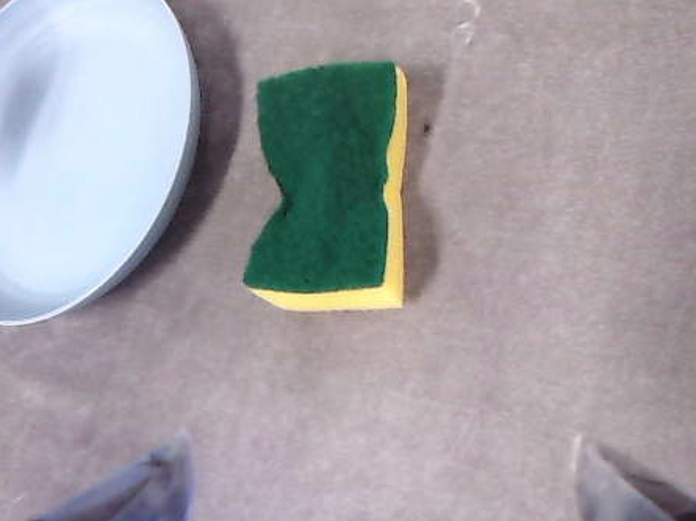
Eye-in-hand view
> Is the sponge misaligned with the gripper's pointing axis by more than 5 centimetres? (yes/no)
No
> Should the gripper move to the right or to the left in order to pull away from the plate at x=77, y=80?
Right
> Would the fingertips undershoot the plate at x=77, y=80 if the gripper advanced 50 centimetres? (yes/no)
No
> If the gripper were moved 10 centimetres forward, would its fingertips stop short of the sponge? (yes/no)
Yes
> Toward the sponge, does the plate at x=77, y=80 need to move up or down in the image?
Down
